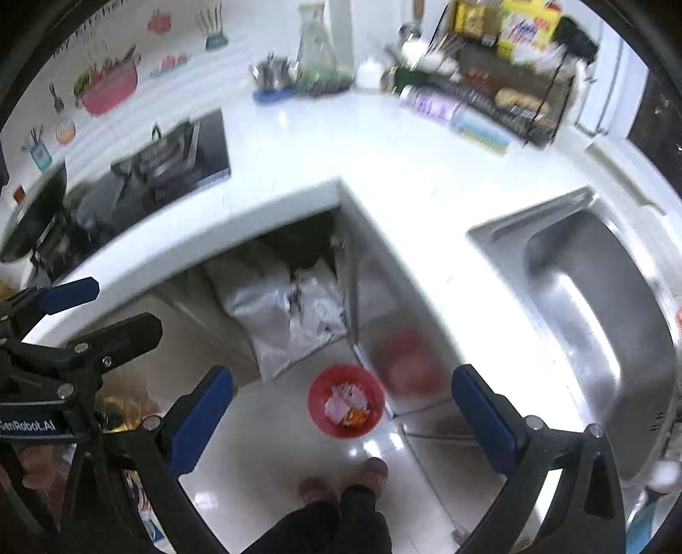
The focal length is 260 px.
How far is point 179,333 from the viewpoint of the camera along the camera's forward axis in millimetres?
492

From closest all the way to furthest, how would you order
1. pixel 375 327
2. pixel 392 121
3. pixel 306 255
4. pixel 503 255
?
pixel 503 255 → pixel 392 121 → pixel 375 327 → pixel 306 255

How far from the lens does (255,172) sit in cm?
32.7

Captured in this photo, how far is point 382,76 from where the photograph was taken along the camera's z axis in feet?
1.459

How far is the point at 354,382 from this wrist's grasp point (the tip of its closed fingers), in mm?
767

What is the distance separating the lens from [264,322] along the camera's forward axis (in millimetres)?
715

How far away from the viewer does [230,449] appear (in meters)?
0.802

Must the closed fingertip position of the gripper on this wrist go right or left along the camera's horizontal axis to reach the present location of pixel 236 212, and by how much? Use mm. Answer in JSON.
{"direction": "left", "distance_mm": 137}

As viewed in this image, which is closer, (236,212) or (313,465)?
(236,212)

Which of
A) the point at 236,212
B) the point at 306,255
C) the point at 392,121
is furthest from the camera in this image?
the point at 306,255

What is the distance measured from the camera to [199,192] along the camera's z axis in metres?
0.320

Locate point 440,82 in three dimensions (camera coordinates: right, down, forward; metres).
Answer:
(0.244, -0.536, 0.466)

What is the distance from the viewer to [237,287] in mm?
599

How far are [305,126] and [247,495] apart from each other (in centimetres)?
117.2

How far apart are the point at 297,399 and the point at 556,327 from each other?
0.899 m

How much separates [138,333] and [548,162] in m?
0.617

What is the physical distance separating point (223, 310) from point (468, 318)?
2.161ft

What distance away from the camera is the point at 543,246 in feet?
0.957

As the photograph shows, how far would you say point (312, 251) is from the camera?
0.701 m

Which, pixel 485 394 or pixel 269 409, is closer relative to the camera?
pixel 485 394

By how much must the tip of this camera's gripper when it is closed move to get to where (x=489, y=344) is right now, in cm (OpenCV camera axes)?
(12.0, 0.9, 6.1)

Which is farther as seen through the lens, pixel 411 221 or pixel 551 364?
pixel 411 221

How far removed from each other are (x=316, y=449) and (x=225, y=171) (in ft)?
2.962

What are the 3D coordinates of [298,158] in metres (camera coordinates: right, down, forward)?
(-0.068, -0.192, 0.335)

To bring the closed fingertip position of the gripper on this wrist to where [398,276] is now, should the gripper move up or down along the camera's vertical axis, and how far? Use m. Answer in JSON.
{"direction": "up", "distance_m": 0.051}

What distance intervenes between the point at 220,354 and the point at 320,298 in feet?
1.110

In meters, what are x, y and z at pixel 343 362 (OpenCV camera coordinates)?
(-0.008, 0.274, 0.969)
